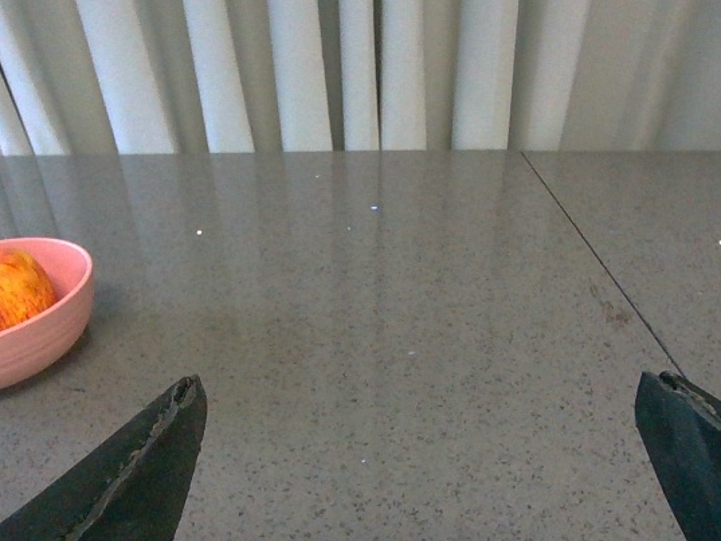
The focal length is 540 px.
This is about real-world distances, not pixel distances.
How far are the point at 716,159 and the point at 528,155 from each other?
0.240m

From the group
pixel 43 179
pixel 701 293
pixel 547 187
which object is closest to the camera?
pixel 701 293

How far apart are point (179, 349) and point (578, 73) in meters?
0.603

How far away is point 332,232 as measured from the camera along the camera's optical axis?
0.518 m

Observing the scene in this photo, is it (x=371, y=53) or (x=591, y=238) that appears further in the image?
(x=371, y=53)

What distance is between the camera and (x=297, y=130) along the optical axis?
705 millimetres

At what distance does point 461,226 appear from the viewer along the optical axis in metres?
0.527

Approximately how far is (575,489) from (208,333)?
0.834 ft

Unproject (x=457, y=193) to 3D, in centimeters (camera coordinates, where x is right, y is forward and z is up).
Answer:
(10.8, 59.8, 8.6)

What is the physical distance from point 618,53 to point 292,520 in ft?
2.233

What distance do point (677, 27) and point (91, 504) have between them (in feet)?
2.619

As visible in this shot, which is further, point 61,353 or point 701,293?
point 701,293

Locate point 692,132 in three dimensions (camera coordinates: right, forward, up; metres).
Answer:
(0.454, 0.723, 0.190)

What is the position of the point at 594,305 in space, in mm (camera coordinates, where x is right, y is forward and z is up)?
(178, 406, -27)

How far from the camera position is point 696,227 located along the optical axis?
1.688 feet

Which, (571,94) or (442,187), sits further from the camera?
(571,94)

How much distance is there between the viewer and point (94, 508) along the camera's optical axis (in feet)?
0.217

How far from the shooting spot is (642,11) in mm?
649

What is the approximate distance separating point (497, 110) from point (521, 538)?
0.579m

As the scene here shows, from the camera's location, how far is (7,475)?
0.280 m

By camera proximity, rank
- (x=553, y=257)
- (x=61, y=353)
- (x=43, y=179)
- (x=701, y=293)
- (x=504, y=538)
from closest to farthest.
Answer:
1. (x=504, y=538)
2. (x=61, y=353)
3. (x=701, y=293)
4. (x=553, y=257)
5. (x=43, y=179)

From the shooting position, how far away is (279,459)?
0.941 feet

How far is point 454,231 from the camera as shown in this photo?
516 millimetres
